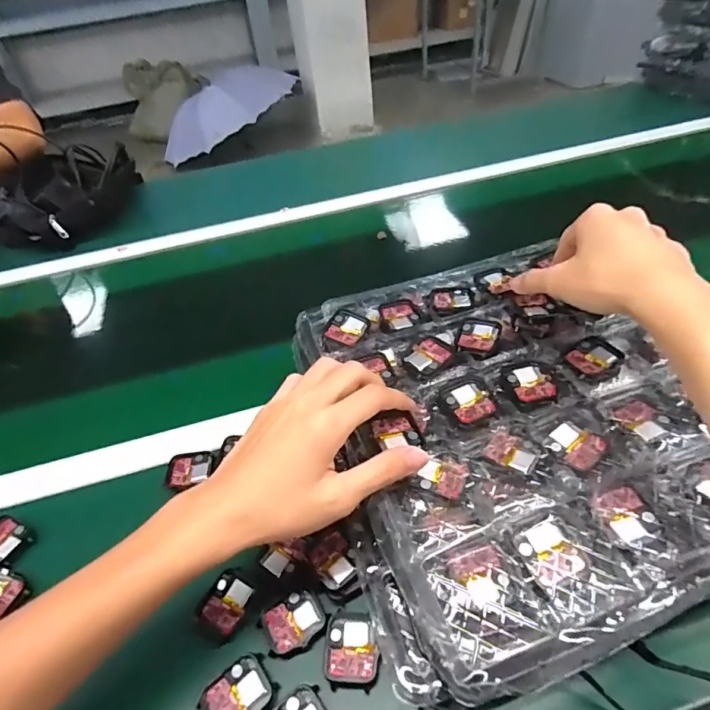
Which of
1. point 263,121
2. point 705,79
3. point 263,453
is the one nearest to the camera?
point 263,453

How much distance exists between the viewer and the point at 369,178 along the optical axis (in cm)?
106.7

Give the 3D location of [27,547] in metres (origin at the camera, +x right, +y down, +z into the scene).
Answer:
(-0.285, 0.167, 0.410)

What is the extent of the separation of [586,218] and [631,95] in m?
1.07

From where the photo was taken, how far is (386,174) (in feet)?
3.54

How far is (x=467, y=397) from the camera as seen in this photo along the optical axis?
0.38 meters

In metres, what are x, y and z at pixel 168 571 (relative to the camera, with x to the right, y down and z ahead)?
(-0.108, 0.125, 0.273)

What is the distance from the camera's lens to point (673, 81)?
107.2 cm

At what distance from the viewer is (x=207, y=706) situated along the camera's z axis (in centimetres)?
31.3

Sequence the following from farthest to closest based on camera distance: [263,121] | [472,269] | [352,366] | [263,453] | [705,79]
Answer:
[263,121] > [705,79] > [472,269] > [352,366] > [263,453]

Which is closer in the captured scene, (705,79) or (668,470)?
(668,470)

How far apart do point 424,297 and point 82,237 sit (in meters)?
0.66

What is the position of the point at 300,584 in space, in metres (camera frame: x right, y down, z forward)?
(-0.042, 0.175, 0.360)

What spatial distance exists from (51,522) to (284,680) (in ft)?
0.85

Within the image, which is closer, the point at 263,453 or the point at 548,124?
the point at 263,453

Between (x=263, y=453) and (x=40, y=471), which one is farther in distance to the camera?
(x=40, y=471)

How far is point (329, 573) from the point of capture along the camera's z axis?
357mm

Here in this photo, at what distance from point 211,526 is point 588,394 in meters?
0.30

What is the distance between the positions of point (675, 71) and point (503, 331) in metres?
1.04

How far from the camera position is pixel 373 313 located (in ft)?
1.57

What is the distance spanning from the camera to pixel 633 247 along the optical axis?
1.027ft

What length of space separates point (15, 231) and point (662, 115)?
1388 mm

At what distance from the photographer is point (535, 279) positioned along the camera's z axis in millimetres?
394
